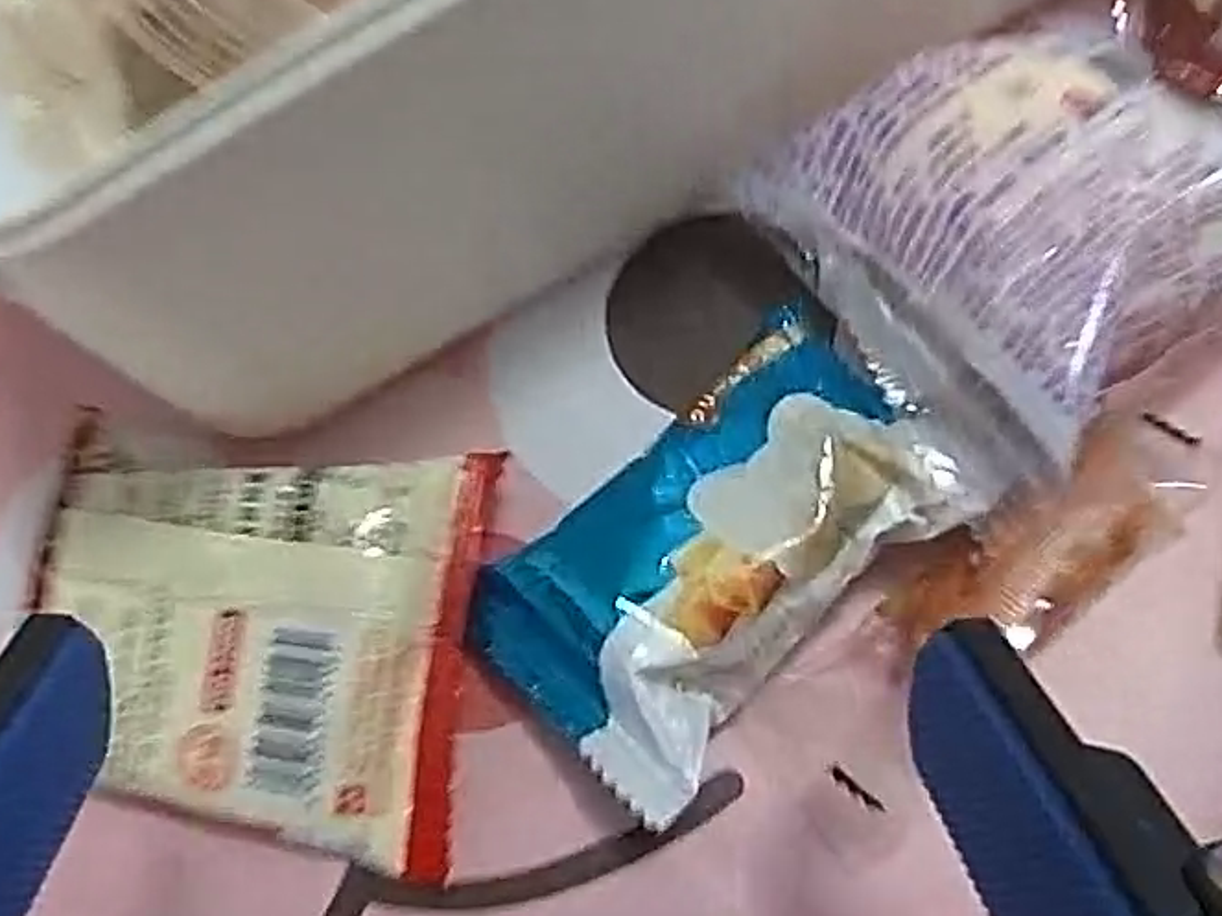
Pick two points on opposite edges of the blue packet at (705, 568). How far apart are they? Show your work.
Actual span ≈ 6.7 cm
Edge pixels: (550, 723), (885, 391)
Span in the image = sqrt((885 - 550)^2 + (723 - 391)^2) = 472 px
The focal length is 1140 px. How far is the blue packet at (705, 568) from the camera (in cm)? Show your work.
Depth = focal length * actual span / span in the image = 1140 * 6.7 / 472 = 16.2 cm
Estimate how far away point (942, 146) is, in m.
0.156
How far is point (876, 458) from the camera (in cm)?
15.2
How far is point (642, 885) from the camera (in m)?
0.154
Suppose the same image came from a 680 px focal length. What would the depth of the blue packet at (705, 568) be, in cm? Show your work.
Depth = focal length * actual span / span in the image = 680 * 6.7 / 472 = 9.7 cm
